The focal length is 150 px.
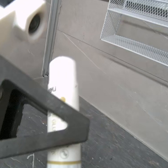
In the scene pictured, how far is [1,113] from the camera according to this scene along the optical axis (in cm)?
9.1

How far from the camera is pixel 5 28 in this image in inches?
4.81

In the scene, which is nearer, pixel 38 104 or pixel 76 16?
pixel 38 104

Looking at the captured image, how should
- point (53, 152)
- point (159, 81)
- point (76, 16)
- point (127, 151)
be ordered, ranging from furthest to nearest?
point (76, 16) > point (159, 81) > point (127, 151) > point (53, 152)

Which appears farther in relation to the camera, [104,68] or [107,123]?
[104,68]

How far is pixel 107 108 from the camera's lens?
27.71 inches

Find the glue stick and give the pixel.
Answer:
[64, 78]

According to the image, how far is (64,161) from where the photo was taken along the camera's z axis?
0.308 feet

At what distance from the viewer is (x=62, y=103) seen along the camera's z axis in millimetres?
99

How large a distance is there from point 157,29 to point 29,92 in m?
0.558

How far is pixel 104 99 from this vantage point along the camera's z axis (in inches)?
27.72

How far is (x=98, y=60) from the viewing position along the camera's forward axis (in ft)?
2.281

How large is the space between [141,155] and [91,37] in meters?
0.488

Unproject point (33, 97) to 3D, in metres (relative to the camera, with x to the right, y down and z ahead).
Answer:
(-0.034, 0.009, 0.094)

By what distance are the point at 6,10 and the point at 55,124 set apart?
0.098 m

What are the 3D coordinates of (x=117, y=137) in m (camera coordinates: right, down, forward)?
(0.123, 0.193, 0.582)

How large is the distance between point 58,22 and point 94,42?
0.244m

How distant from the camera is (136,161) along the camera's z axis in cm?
51.3
